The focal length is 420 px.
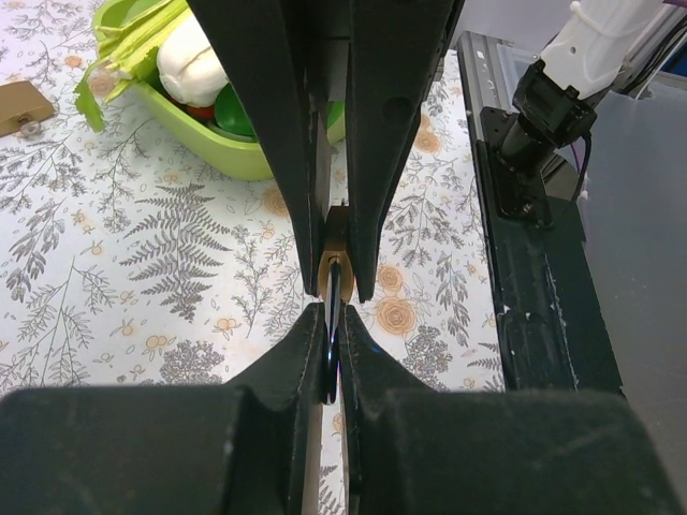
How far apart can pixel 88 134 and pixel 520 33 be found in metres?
0.685

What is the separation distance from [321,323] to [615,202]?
1.967 ft

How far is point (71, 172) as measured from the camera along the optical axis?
1.400 ft

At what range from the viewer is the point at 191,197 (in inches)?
17.30

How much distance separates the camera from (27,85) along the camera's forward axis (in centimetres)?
45.4

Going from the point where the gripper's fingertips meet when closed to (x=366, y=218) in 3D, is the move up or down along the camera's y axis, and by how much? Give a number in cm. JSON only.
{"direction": "up", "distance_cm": 3.2}

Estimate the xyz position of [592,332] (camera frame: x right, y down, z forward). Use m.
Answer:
(0.276, 0.076, 0.449)

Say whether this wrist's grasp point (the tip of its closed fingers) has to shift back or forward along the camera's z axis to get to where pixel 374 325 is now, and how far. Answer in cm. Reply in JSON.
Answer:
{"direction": "forward", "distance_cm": 25.6}

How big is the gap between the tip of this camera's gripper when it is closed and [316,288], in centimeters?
1.5

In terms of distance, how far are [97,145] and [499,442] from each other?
0.517 metres

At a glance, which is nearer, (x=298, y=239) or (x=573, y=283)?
(x=298, y=239)

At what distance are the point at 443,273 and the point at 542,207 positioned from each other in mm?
180

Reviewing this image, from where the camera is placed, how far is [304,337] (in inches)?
4.26

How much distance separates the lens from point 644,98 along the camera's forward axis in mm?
727

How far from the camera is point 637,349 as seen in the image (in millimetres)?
452

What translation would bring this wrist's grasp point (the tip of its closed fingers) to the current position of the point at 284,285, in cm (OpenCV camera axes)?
(-4.7, 0.6, 25.9)

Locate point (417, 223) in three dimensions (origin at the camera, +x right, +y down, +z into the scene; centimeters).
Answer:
(9.3, -4.3, 48.0)

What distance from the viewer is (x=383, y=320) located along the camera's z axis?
16.14 inches

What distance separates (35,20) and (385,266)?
54.2 cm

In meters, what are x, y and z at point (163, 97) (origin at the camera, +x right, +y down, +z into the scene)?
(-0.168, -0.161, 0.410)

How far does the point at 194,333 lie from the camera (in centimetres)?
36.8

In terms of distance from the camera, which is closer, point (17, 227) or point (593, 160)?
point (17, 227)

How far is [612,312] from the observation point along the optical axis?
0.471m

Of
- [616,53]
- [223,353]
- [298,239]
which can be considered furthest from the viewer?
[616,53]

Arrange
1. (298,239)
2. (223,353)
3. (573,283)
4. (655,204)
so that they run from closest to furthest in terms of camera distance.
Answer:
1. (298,239)
2. (223,353)
3. (573,283)
4. (655,204)

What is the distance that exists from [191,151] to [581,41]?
414 millimetres

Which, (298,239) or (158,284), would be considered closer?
(298,239)
